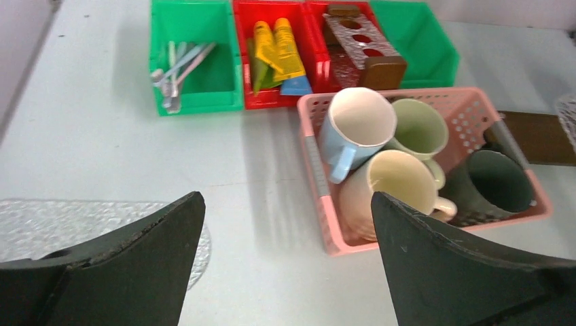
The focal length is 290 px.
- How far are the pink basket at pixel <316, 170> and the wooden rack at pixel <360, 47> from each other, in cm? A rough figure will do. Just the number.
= 21
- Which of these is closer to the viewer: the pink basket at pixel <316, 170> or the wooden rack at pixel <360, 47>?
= pink basket
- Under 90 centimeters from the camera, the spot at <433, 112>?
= Yes
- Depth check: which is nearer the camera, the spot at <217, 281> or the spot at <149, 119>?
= spot at <217, 281>
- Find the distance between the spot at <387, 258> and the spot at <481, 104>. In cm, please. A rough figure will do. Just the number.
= 42
